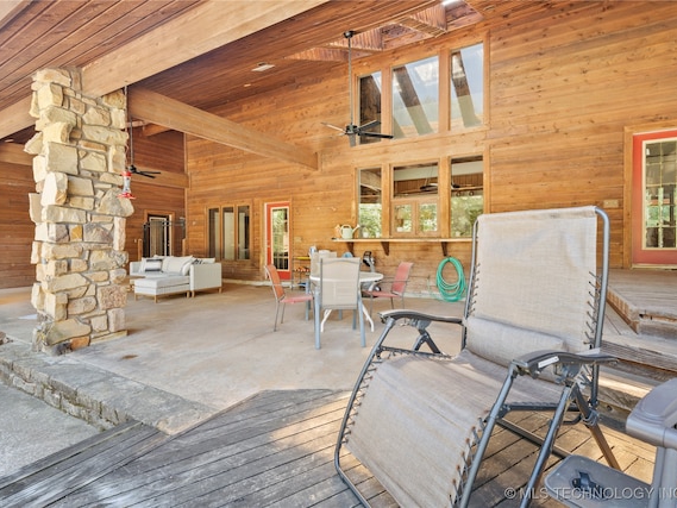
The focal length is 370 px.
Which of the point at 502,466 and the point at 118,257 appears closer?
the point at 502,466

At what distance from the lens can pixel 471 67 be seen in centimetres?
641

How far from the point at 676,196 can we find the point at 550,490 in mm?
5782

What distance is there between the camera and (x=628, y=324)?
2439 millimetres

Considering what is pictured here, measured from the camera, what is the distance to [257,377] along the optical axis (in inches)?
106

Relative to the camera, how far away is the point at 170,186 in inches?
397

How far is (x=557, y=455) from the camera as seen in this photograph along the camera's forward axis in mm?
1536

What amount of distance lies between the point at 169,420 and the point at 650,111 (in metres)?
6.68

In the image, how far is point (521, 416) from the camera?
1.99 m

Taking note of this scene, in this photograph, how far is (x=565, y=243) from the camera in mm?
1538

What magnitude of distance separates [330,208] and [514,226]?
20.3 feet

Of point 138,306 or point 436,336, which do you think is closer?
point 436,336

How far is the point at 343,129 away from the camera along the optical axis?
7.43 m

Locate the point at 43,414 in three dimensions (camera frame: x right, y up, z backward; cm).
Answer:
(-212, -115, -265)

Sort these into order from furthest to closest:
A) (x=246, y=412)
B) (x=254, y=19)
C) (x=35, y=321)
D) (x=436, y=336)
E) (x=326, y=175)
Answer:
(x=326, y=175) > (x=35, y=321) > (x=436, y=336) > (x=254, y=19) > (x=246, y=412)

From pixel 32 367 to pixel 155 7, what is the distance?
302 centimetres

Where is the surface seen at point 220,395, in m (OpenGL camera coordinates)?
(-0.76, -0.92, -2.39)

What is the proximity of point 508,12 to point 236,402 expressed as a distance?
674 cm

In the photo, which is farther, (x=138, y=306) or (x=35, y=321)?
(x=138, y=306)

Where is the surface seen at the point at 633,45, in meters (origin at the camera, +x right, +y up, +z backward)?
(4.12, 2.91, -5.09)

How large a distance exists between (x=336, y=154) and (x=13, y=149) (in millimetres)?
6209

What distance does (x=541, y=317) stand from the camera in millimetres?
1562

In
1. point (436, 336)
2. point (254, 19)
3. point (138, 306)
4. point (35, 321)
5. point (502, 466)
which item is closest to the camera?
point (502, 466)
